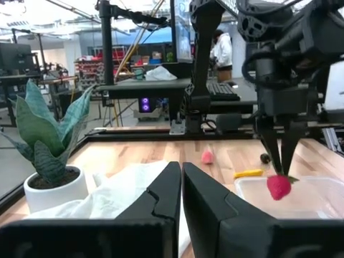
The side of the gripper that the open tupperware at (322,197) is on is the right.
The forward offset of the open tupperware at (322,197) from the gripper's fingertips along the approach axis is 24.1 cm.
